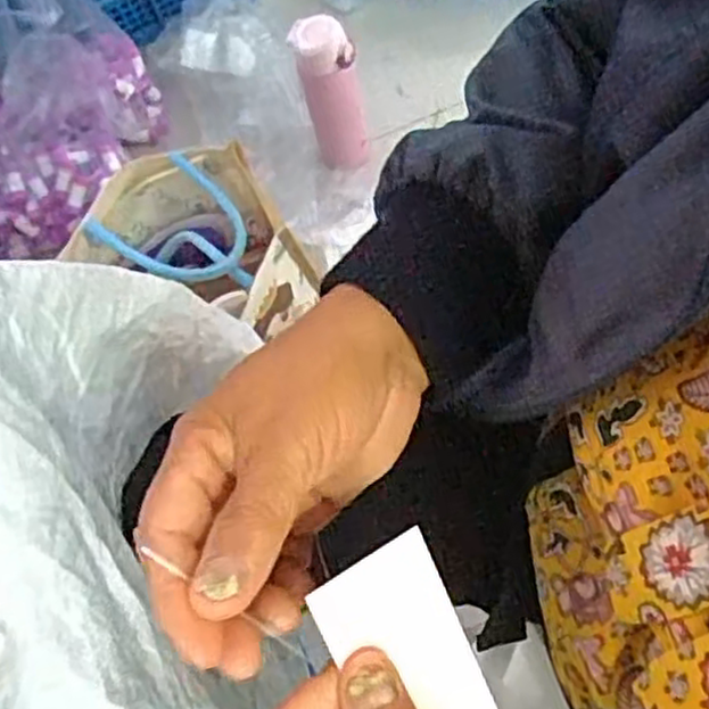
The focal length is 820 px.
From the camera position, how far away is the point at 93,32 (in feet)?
3.345

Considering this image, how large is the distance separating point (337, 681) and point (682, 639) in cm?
11.0

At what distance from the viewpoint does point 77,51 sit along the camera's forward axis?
0.973 m

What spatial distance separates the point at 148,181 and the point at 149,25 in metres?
0.393

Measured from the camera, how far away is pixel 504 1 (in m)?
1.102

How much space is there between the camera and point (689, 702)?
24.0cm

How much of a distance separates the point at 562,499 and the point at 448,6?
3.135 ft

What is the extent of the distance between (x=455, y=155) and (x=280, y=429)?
0.426 feet

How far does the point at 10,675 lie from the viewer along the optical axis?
353 mm

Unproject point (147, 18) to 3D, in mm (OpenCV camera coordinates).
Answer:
(-274, -450, 1114)

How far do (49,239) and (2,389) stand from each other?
26.17 inches

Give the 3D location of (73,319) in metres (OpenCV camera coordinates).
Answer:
(-0.165, -0.022, 0.504)

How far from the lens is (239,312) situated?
760 mm

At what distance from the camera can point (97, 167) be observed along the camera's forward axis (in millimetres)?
988

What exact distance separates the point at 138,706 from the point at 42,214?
0.764 m

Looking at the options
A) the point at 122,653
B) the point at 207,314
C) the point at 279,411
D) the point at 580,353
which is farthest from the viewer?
the point at 207,314

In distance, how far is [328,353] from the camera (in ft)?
0.996

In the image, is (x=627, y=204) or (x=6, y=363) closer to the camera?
(x=627, y=204)

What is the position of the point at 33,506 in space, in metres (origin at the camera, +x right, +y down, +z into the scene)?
(-0.144, 0.069, 0.391)

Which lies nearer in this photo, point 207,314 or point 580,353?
point 580,353

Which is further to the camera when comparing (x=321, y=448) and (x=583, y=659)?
(x=583, y=659)

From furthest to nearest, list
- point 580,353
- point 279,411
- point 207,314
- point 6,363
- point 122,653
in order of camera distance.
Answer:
point 207,314 > point 6,363 > point 122,653 > point 279,411 > point 580,353

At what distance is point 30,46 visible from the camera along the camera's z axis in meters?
0.930
